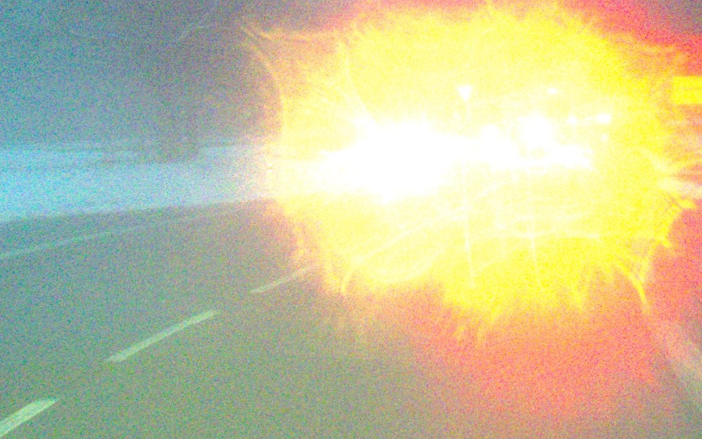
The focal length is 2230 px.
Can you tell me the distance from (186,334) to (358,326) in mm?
1854

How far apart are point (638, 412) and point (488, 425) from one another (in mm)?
1043

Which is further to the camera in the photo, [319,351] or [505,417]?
[319,351]

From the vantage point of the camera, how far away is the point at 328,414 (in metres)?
11.9

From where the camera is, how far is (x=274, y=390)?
1300cm

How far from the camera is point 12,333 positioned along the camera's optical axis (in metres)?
15.6

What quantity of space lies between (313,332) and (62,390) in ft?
13.7

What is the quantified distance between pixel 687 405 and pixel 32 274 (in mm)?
10972

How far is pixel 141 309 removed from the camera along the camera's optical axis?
1827 cm

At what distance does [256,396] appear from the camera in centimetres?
1255

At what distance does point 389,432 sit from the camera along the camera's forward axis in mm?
11176

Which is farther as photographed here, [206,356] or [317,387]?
[206,356]

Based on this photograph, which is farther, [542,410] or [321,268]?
[321,268]

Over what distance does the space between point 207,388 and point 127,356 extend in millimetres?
1656

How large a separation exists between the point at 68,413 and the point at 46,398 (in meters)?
0.65

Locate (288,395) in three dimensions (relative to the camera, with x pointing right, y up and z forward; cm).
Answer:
(-36, -99, 1267)

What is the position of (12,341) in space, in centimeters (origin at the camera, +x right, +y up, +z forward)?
(-234, -84, 1549)

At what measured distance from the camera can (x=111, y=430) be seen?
433 inches

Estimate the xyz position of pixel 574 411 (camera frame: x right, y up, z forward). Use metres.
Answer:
(1.23, -1.05, 12.28)

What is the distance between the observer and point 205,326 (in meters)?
16.7

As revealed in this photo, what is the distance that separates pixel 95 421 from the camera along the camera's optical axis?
11.1 meters

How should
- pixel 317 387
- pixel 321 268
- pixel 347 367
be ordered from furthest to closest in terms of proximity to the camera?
pixel 321 268, pixel 347 367, pixel 317 387

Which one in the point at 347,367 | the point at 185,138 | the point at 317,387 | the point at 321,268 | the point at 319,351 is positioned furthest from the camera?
the point at 185,138
